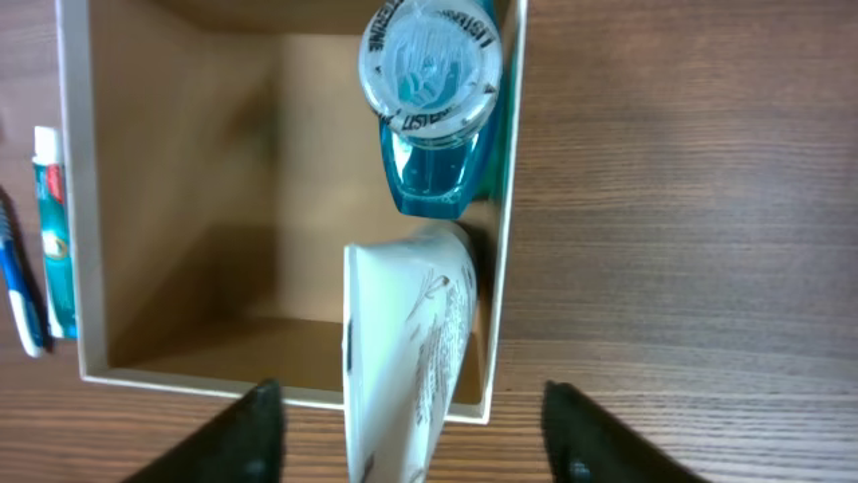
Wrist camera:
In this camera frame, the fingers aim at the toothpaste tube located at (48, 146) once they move up.
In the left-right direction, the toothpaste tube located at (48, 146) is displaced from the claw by 234 millimetres to the left.
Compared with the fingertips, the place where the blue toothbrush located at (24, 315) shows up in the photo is higher.
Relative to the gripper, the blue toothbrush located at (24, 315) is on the left.
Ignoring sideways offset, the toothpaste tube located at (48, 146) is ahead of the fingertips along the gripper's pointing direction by 193 millimetres.
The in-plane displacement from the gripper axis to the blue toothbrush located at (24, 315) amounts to 279 millimetres to the left and 101 millimetres down.
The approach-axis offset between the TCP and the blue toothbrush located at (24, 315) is 176 millimetres.
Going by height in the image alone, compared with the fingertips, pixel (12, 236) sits higher.
